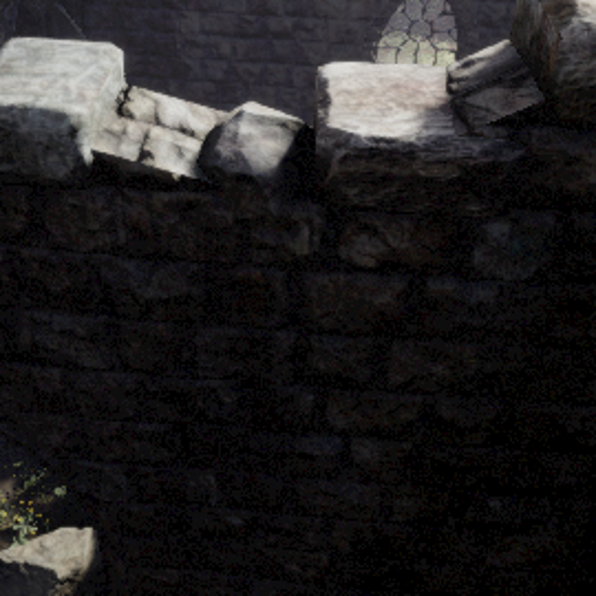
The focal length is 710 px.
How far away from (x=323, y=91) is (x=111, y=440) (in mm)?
2848

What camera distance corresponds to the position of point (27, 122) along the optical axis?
128 inches

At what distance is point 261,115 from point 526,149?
131 cm

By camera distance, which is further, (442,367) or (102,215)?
(442,367)

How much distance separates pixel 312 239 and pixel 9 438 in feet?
9.27

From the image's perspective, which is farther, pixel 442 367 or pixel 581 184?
pixel 442 367

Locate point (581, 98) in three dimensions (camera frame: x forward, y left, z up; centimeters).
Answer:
(317, -126, 91)

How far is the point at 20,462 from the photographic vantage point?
28.5 feet

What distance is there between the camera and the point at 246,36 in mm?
12369

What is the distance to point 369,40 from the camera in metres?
12.4

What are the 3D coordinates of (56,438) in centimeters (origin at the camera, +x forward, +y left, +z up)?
(503, 169, -94)

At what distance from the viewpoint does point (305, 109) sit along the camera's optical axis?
13395 millimetres

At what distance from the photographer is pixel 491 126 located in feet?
10.9

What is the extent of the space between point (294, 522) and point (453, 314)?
234cm

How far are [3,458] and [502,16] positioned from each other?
34.3ft

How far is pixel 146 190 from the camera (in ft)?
11.8

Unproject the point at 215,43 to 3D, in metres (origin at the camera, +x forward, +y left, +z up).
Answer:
(12.48, 1.55, 4.76)

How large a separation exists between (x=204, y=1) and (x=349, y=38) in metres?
2.74

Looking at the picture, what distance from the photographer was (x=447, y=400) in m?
4.65

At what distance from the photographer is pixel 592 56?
3.04 m
